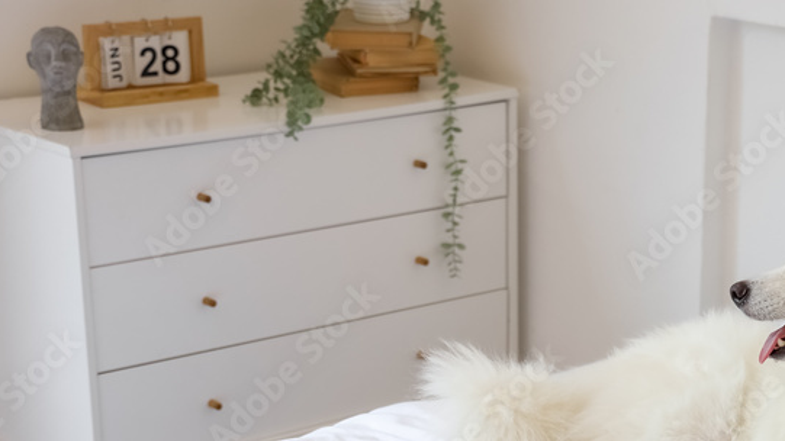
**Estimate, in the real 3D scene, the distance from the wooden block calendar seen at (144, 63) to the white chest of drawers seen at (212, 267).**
My estimate is 0.35 meters.

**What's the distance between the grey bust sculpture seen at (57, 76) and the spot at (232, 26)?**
Just about 0.53 meters.

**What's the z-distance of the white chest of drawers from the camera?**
The white chest of drawers sits about 2.99 meters away.

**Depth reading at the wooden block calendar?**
About 3.07 meters from the camera.

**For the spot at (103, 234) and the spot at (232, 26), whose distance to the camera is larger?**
The spot at (232, 26) is the more distant one.

